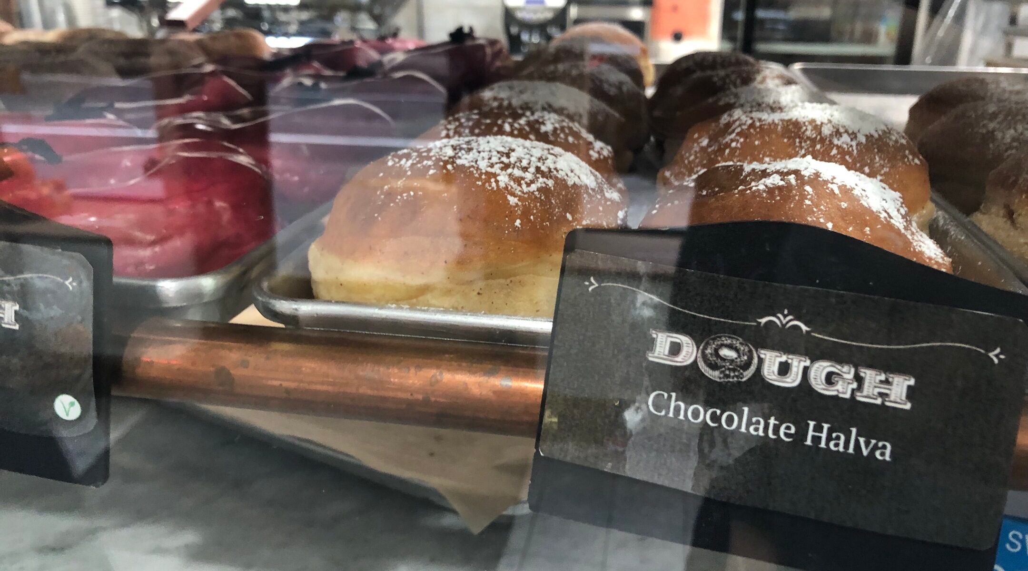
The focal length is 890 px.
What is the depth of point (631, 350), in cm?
19.3
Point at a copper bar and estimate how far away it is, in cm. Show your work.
Position in the image: (337, 375)
Opposite edges: (124, 357), (541, 390)
Apparent span = sqrt((541 - 124)**2 + (390 - 357)**2) = 418 px
Actual span ~ 9.9 cm
Distance = focal length * actual span / apparent span = 890 * 9.9 / 418 = 21.1 cm
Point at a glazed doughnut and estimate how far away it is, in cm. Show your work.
Position in the image: (459, 226)
Opposite edges: (309, 254), (623, 198)
Apparent span = sqrt((623 - 309)**2 + (254 - 198)**2) = 319 px
Actual span ~ 10.0 cm
Distance = focal length * actual span / apparent span = 890 * 10.0 / 319 = 27.9 cm
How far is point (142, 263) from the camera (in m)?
0.277
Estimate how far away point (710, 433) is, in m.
0.191
